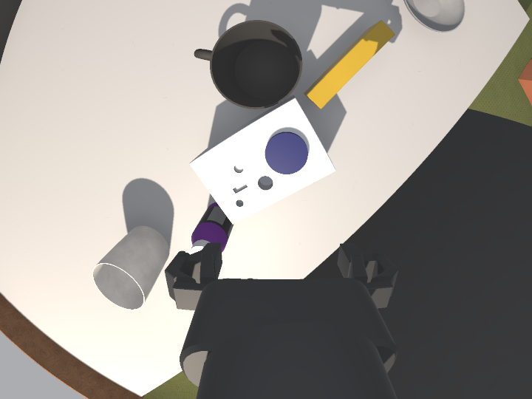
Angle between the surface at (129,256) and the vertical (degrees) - 2°
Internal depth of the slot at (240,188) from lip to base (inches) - 0.2 inches
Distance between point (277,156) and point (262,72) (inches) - 4.7 inches
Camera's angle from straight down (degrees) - 25°
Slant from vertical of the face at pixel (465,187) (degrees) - 0°
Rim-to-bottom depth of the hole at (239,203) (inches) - 0.4 inches
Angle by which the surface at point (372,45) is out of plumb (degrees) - 90°
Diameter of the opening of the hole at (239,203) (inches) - 0.4 inches
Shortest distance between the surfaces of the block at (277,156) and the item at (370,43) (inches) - 0.4 inches
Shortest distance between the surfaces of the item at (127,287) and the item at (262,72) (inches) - 10.1 inches
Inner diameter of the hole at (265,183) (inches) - 0.7 inches
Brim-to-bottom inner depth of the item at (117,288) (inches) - 4.4 inches
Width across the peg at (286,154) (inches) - 1.7 inches
